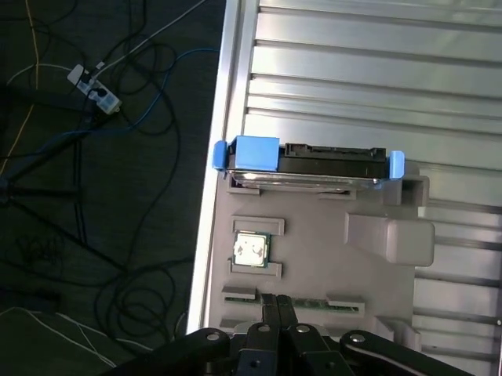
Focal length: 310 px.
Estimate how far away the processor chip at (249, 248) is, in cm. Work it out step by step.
Physical size ≈ 3.6 cm
Endpoints: (233, 247), (268, 251)
Size in the image = √((268 - 233)² + (251 - 247)²) = 35 px
Distance = focal length · physical size / size in the image = 310 · 3.6 / 35 = 31.9 cm
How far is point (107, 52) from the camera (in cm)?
117.4
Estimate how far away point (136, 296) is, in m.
1.158
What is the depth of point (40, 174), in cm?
117.5
